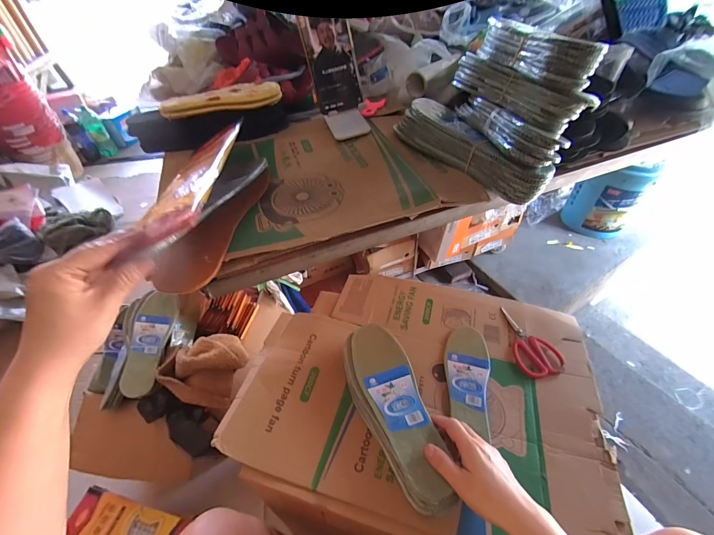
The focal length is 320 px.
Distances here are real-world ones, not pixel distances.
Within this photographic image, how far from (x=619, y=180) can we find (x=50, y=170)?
2.883 metres

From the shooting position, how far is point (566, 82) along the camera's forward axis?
14.34 inches

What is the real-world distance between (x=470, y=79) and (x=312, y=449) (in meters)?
0.597

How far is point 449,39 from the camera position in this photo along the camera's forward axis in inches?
26.21

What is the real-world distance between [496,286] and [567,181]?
86.2 centimetres

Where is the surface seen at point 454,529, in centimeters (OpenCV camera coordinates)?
(11.9, 31.8, 38.6)

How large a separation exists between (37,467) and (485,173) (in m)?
0.528

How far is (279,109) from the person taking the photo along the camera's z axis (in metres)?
0.592

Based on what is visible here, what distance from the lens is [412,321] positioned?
0.617 meters

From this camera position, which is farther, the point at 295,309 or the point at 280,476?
the point at 295,309

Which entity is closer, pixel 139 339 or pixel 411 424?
pixel 411 424

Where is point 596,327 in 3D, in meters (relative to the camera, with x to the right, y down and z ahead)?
(1.053, 0.265, 1.405)

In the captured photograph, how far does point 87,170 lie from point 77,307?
2477 mm

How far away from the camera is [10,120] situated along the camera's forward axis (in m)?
1.602

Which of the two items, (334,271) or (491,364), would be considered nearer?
(491,364)

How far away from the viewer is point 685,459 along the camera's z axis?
87.2 centimetres

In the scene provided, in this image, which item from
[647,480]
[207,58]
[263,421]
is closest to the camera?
[263,421]

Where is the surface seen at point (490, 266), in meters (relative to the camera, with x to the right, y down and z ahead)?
(0.573, -0.004, 1.365)

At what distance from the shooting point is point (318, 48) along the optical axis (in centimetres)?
48.2

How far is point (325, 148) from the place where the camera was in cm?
53.0

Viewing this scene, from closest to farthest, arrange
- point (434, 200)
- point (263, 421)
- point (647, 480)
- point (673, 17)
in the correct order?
1. point (434, 200)
2. point (263, 421)
3. point (647, 480)
4. point (673, 17)

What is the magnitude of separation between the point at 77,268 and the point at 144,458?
2.139 feet

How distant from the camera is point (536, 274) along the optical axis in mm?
1323
